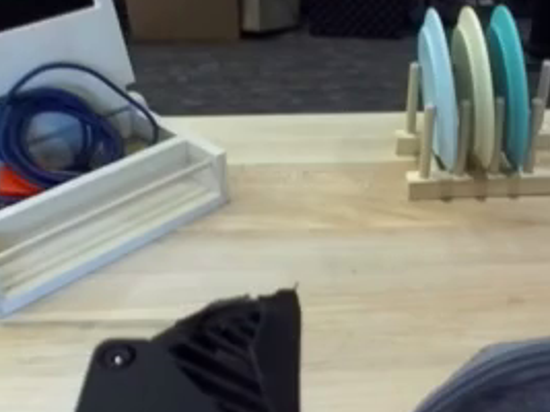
Input: distance camera the spot at 223,235
[centimetres] Reply in plain English.
Output: It's 51.4 centimeters away.
Input: How far away does the spot at 13,400 sit from the point where this was shot (centimetres)? Reply in plain English.
Output: 39.3 centimeters.
Input: Please compute the straight-line distance between the spot at 423,326 and the spot at 174,159. [centimetres] Reply in plain English.
Output: About 21.8 centimeters.
Input: If I'm looking through this camera, how far away is the spot at 174,159 (centimetres)? Reply in plain English.
Output: Its depth is about 53.9 centimeters.
